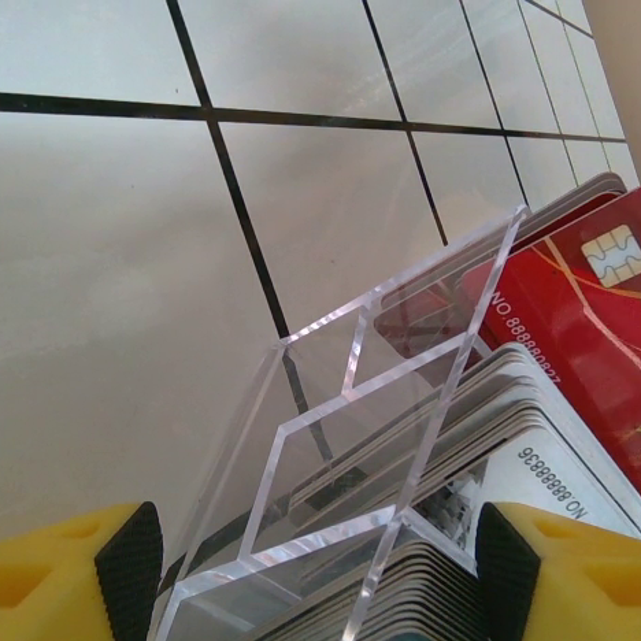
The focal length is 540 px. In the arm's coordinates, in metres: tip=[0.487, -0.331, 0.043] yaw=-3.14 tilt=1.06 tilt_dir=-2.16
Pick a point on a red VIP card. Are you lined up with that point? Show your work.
Red VIP card: pixel (626, 302)
Where the gripper would land if it went straight down: (316, 529)
Gap right in the picture ≈ 0.042 m
Gap up in the picture ≈ 0.041 m
Picture right, in the arm's axes = (cos(yaw), sin(yaw)) = (cos(-3.14), sin(-3.14)) = (-1.000, -0.002)
Picture up, in the arm's axes = (-sin(yaw), cos(yaw)) = (0.002, -1.000)
Move = gap right * picture right + gap up * picture up = 0.042 * (-1.000, -0.002) + 0.041 * (0.002, -1.000) = (-0.042, -0.041) m
New position = tip + move = (0.487, -0.331) + (-0.042, -0.041) = (0.445, -0.372) m
Length of the move = sqrt((-0.042)^2 + (-0.041)^2) = 0.059 m
Lined up (within 0.02 m)? 0.059 >= 0.02, so no
